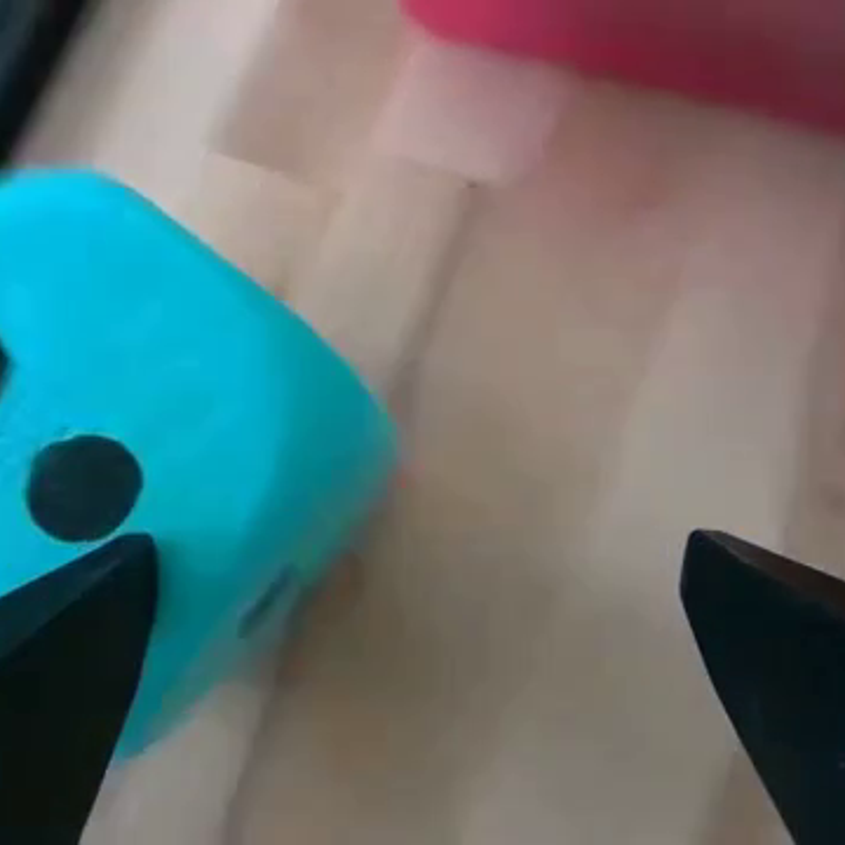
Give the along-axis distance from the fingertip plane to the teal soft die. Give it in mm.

about 7 mm

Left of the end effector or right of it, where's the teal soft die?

left

